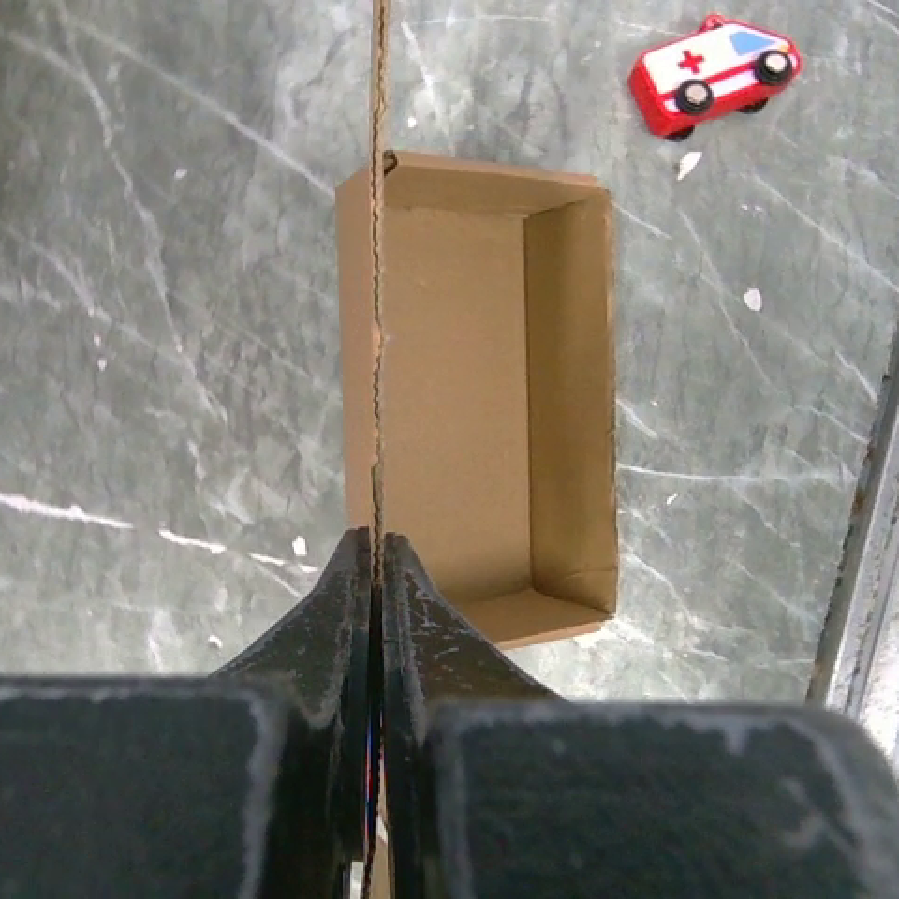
Give me the width of the red toy ambulance, please. In millimeters, please. -> About 38 mm.
